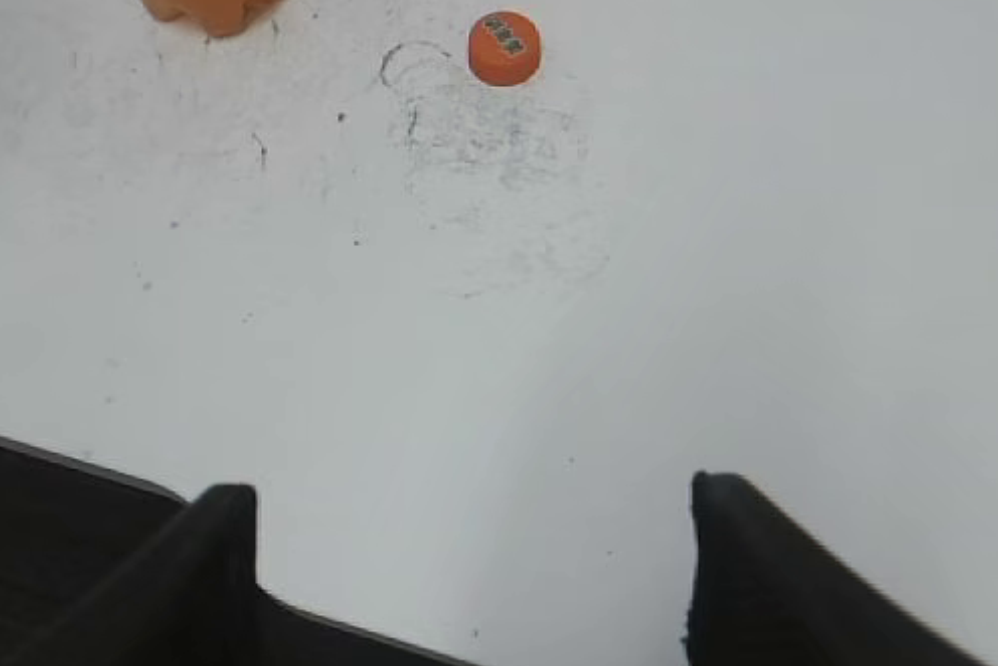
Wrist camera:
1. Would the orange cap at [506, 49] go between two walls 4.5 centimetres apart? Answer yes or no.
yes
